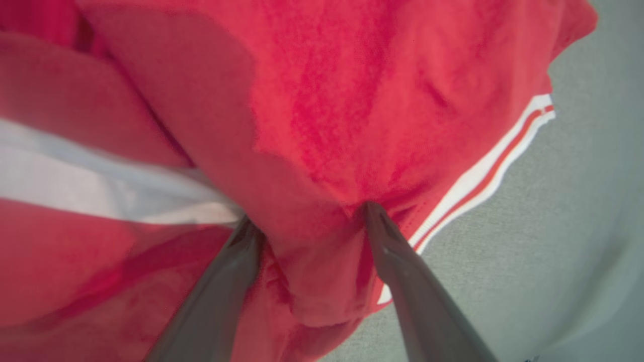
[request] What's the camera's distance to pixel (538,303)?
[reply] It's roughly 27.8cm from the lens.
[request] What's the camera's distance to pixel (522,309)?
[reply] It's roughly 26.3cm from the lens.
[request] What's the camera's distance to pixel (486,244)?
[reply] It's roughly 18.8cm from the lens.
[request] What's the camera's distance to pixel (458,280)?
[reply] It's roughly 18.4cm from the lens.
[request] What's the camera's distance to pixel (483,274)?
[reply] It's roughly 19.9cm from the lens.
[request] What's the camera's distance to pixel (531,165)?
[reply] It's roughly 18.3cm from the lens.
